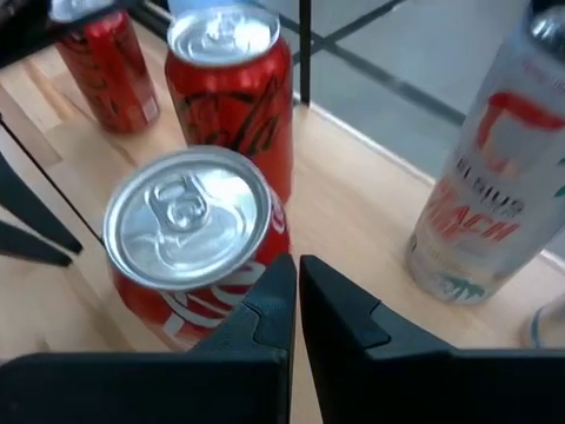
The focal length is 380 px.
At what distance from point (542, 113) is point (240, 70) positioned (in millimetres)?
116

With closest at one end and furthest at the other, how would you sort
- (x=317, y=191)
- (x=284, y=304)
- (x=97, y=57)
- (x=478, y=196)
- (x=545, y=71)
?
(x=284, y=304), (x=545, y=71), (x=478, y=196), (x=317, y=191), (x=97, y=57)

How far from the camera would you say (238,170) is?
13.1 cm

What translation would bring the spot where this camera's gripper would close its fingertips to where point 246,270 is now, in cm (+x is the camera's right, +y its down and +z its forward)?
(-1.7, -0.1, 0.4)

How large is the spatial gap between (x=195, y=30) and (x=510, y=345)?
0.235 meters

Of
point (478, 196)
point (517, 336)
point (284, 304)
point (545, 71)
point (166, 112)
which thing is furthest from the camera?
point (166, 112)

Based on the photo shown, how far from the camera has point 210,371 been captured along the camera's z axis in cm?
3.4

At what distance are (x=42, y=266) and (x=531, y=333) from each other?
1.114 feet

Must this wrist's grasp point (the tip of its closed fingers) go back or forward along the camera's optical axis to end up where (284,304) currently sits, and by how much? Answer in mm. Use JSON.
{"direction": "back", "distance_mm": 35}

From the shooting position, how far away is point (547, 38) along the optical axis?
117mm

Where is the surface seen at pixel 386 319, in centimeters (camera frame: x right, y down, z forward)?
(1.8, 1.9, 6.9)

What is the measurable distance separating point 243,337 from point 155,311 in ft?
0.208

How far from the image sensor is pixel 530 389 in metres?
0.036

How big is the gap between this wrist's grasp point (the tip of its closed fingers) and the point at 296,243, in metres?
0.145

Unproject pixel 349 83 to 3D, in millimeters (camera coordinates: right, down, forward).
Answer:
(309, -602, 1794)

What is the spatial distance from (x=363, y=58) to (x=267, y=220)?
197.9 cm

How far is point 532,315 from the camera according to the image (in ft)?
0.710

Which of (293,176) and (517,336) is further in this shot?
(293,176)

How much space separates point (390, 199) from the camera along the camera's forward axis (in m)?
0.273

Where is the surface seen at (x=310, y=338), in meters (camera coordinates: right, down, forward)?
(0.006, 0.030, 0.091)

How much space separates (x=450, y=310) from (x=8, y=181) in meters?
0.224

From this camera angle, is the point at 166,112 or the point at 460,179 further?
the point at 166,112

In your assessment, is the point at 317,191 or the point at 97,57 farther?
the point at 97,57

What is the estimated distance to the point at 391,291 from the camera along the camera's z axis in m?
0.234

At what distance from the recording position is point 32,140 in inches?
15.14

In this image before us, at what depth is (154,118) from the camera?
38.5cm

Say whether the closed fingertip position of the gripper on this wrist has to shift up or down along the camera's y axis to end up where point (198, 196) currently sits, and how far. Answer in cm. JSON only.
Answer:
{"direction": "up", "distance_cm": 2.3}
